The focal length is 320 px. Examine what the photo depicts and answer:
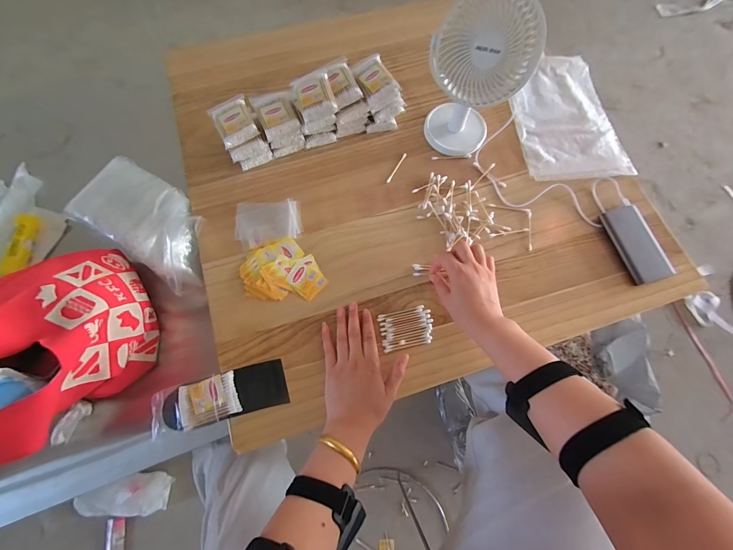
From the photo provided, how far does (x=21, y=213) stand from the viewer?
21.93 inches

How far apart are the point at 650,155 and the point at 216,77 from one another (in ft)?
5.258

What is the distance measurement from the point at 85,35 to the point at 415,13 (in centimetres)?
145.6

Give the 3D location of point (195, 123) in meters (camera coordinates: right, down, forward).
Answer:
(-0.314, -0.277, 0.579)

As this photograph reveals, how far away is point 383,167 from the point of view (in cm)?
57.5

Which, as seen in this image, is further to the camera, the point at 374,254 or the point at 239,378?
the point at 374,254

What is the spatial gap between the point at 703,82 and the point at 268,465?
2.178 m

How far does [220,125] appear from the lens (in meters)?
0.517

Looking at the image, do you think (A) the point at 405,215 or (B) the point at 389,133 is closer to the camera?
(A) the point at 405,215

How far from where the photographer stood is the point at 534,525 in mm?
398

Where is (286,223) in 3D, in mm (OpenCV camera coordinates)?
(-134, -86, 529)

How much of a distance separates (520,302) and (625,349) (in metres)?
0.473

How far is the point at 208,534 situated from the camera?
17.51 inches

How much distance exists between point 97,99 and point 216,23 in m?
1.147

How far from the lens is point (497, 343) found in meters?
0.386

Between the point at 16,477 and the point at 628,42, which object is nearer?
the point at 16,477

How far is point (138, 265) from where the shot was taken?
52.2cm

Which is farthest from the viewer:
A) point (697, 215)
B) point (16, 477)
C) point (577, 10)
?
point (577, 10)

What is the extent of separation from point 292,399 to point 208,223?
0.315m

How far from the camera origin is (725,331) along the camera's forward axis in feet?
3.321

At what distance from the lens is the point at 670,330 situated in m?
1.014

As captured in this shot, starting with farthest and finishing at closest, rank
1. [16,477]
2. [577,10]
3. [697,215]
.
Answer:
[577,10]
[697,215]
[16,477]

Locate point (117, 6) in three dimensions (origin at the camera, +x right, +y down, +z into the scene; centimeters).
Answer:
(-101.6, -109.7, 129.1)
